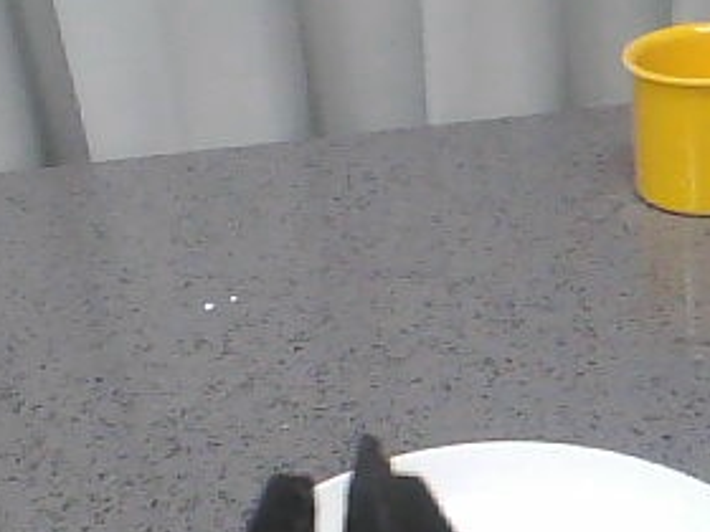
**Question:** Is the point at (308, 247) at less than 250 millimetres from the camera?
A) No B) Yes
**Answer:** A

**Question:** Is the point at (64, 231) at less than 1000 millimetres from the camera?
A) No B) Yes
**Answer:** B

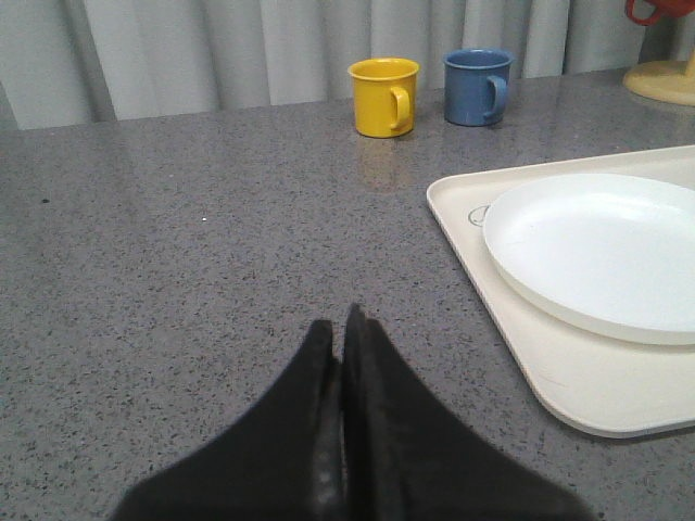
**Question:** Is the point at (506, 467) at less than 30 millimetres from the camera?
A) Yes B) No
**Answer:** B

**Question:** Is the point at (335, 53) at less than 2000 millimetres from the camera?
A) No B) Yes
**Answer:** B

